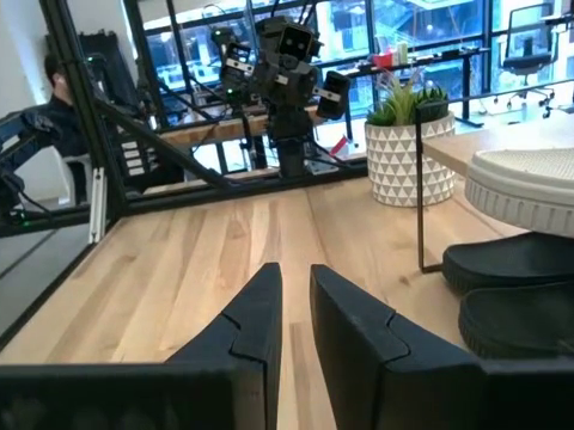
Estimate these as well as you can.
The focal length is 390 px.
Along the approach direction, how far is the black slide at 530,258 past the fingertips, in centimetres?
23.2 centimetres

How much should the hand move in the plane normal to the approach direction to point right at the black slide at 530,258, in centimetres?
23.8 centimetres to the right, 11.1 centimetres down

